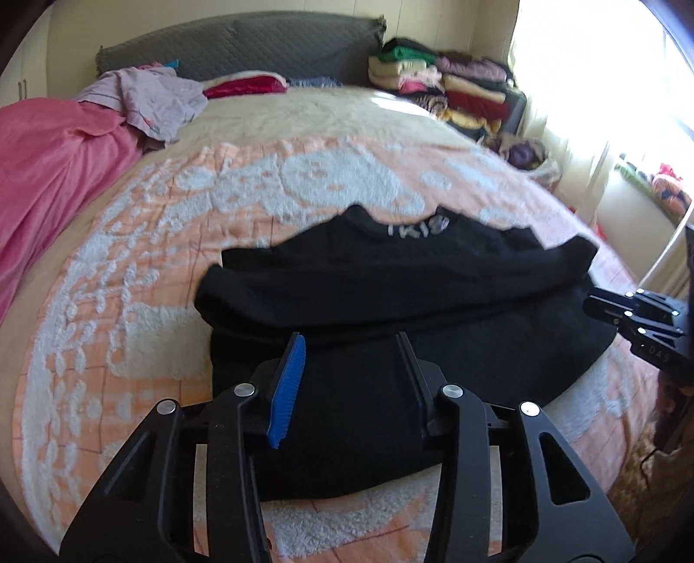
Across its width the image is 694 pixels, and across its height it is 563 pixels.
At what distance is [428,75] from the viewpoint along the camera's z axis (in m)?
1.263

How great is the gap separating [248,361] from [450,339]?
0.456ft

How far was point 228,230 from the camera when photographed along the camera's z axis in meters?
0.275

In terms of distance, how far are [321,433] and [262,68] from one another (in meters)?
1.992

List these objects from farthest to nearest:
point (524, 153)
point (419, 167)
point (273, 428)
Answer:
point (524, 153) > point (419, 167) > point (273, 428)

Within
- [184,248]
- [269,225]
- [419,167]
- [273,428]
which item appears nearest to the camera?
[273,428]

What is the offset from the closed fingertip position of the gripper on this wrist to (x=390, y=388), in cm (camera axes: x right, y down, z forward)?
(2.7, 3.3, 2.2)

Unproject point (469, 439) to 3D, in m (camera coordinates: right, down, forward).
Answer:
(0.031, 0.041, 0.054)

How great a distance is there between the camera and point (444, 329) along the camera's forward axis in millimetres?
187

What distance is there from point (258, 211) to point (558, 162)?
183.2 centimetres

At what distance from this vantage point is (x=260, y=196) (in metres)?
0.337

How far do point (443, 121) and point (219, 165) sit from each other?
1.487m

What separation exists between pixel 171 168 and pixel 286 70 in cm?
155.9

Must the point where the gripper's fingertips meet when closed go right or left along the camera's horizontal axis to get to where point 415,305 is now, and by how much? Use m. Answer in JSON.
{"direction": "right", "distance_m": 0.050}

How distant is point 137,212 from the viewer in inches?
11.31

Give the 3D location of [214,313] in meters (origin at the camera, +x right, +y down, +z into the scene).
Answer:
(-0.085, 0.024, 0.157)

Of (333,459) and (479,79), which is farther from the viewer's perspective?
(479,79)

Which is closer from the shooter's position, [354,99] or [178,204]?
[178,204]

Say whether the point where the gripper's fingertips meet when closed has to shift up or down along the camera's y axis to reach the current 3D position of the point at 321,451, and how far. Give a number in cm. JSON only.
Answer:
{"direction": "down", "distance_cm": 6.0}

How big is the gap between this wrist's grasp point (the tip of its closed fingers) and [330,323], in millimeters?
40

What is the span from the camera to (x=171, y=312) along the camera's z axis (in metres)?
0.193

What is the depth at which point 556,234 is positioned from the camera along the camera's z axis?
0.384 meters

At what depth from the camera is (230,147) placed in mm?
450

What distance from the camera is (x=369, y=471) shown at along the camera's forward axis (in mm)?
118

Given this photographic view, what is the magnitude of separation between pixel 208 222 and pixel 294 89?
135.4 cm

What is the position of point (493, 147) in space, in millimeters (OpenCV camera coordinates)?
(901, -792, 1325)
